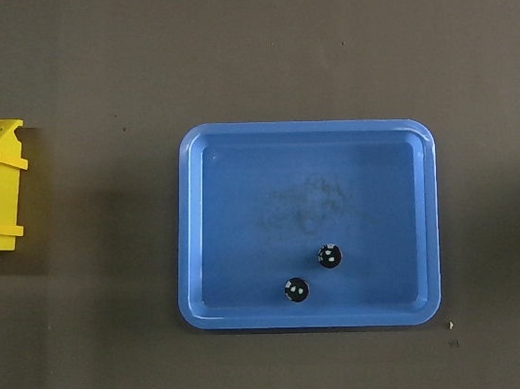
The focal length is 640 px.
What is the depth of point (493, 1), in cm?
88.3
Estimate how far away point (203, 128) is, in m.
0.84
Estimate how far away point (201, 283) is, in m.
0.83
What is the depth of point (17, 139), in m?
0.83
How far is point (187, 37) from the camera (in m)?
0.88
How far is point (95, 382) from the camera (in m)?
0.83
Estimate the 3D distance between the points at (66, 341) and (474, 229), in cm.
55.2
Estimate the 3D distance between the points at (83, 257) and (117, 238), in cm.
5.0
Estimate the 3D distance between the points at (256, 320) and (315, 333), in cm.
8.0
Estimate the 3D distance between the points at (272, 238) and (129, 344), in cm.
23.3
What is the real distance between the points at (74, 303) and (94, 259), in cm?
6.2
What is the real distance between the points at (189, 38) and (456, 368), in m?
0.57
